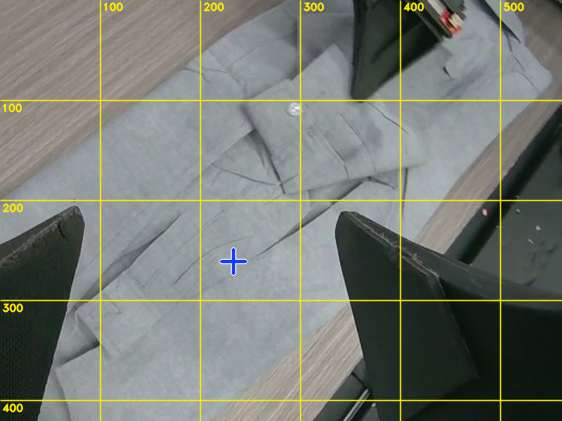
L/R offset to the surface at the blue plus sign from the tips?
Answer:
From here, 1.3 cm right.
